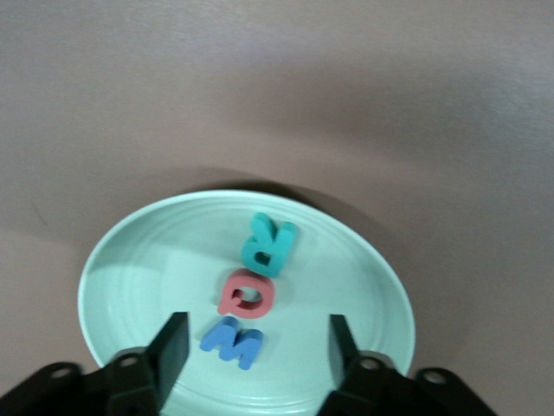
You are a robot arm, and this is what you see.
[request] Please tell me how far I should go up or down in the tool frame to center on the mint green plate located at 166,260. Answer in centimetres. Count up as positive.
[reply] 2.8
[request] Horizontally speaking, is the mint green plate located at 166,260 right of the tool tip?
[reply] Nope
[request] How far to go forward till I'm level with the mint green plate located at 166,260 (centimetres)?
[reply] 4.5
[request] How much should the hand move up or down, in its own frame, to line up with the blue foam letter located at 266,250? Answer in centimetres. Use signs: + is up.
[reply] 3.8
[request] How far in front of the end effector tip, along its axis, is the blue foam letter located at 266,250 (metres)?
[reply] 0.029
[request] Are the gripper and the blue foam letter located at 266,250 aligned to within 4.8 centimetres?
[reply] Yep
